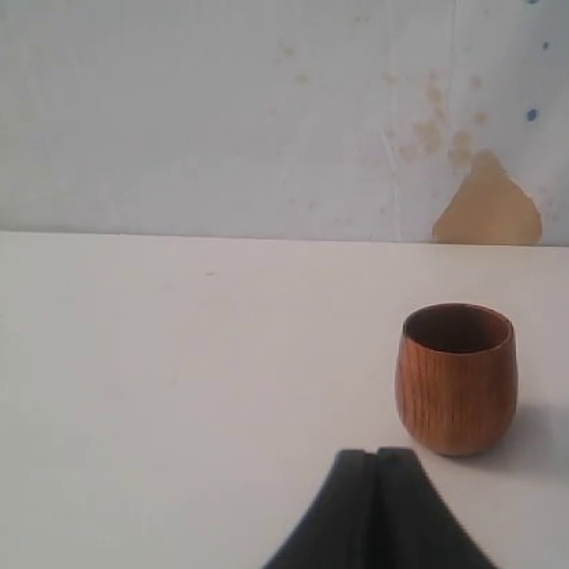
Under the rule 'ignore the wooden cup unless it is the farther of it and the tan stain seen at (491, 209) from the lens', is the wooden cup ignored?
Yes
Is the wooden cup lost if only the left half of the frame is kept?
Yes
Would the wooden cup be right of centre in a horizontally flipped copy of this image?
No
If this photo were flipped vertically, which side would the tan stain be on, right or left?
Right
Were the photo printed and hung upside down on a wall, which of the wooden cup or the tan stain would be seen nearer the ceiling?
The wooden cup
